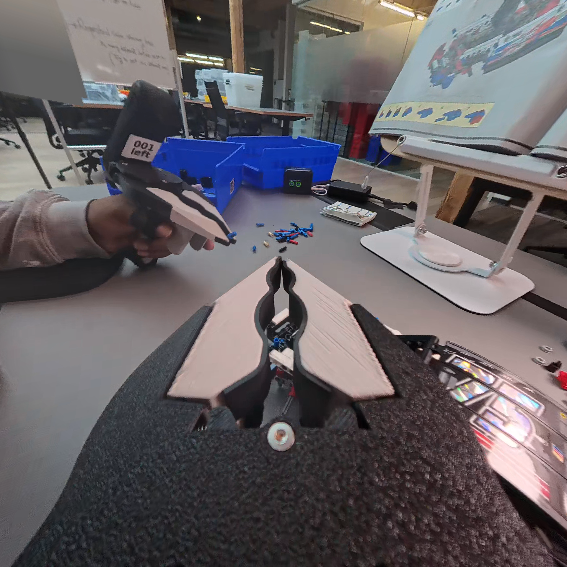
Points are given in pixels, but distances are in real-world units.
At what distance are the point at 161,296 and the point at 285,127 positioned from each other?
357.9cm

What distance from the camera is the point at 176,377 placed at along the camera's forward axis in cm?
6.8

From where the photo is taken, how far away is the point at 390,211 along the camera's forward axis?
1.916ft

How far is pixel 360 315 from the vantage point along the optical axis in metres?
0.091

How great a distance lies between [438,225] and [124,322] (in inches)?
23.96

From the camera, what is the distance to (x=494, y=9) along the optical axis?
27.9 cm

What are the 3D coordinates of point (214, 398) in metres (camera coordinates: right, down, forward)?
(-0.018, 0.030, 0.063)

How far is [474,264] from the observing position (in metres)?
0.391

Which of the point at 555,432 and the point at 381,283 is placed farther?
the point at 381,283

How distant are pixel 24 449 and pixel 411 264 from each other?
464 millimetres

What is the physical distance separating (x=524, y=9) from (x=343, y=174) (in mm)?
4010

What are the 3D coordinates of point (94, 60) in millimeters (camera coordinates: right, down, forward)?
(-1336, -1581, 1686)

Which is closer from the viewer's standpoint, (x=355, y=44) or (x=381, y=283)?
(x=381, y=283)

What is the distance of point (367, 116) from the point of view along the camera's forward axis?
4.491 metres

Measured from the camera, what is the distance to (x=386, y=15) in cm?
398.2

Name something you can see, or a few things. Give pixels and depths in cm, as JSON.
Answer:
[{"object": "instruction booklet", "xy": [475, 61], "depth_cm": 28.5}, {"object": "pin", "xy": [231, 235], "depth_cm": 25.4}, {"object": "car", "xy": [490, 398], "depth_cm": 13.7}, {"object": "white book stand", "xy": [444, 267], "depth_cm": 37.1}, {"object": "grey table", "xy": [91, 353], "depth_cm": 22.7}]

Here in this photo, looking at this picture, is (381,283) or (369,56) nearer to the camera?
(381,283)

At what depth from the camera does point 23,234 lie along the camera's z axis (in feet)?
0.908
